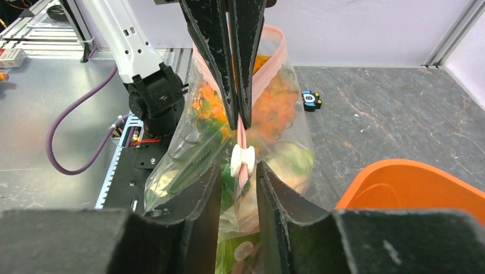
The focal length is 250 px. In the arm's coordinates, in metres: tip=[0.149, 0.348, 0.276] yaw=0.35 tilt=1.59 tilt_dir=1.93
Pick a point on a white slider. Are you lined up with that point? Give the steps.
White slider: pixel (243, 156)
Going straight down, the gripper lands at: (238, 165)
Gap right in the picture ~ 0.001 m
Gap up in the picture ~ -0.012 m (measured parallel to the ground, though from here the point appears above the landing spot)
Picture right, in the arm's axes = (cos(yaw), sin(yaw)) = (cos(0.35), sin(0.35)) = (0.939, 0.343)
Picture up, in the arm's axes = (-sin(yaw), cos(yaw)) = (-0.343, 0.939)
Move = gap right * picture right + gap up * picture up = 0.001 * (0.939, 0.343) + (-0.012) * (-0.343, 0.939) = (0.005, -0.011) m
Goal = tip + move = (0.149, 0.348) + (0.005, -0.011) = (0.154, 0.337) m
Length of the move = sqrt(0.005**2 + (-0.011)**2) = 0.012 m
Lined up (within 0.02 m)? 0.012 < 0.02, so yes
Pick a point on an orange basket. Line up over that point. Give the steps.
Orange basket: pixel (400, 184)
Going straight down, the gripper lands at: (238, 165)
Gap right in the picture ~ 0.200 m
Gap up in the picture ~ 0.066 m (measured parallel to the ground, though from here the point appears below the landing spot)
Picture right, in the arm's axes = (cos(yaw), sin(yaw)) = (cos(0.35), sin(0.35)) = (0.939, 0.343)
Picture up, in the arm's axes = (-sin(yaw), cos(yaw)) = (-0.343, 0.939)
Move = gap right * picture right + gap up * picture up = 0.200 * (0.939, 0.343) + 0.066 * (-0.343, 0.939) = (0.165, 0.131) m
Goal = tip + move = (0.149, 0.348) + (0.165, 0.131) = (0.314, 0.479) m
Length of the move = sqrt(0.165**2 + 0.131**2) = 0.211 m
Lined up to begin with (within 0.02 m)? 0.211 >= 0.02, so no
